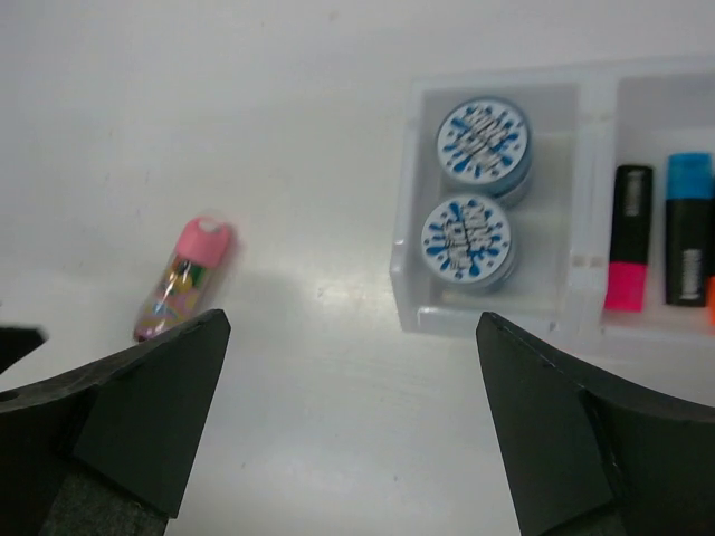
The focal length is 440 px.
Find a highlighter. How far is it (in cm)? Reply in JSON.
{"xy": [629, 229], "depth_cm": 29.9}
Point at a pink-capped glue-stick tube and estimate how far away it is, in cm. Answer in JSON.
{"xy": [205, 240], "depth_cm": 40.6}
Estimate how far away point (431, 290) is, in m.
0.34
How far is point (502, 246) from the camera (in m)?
0.27
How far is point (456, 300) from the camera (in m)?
0.35
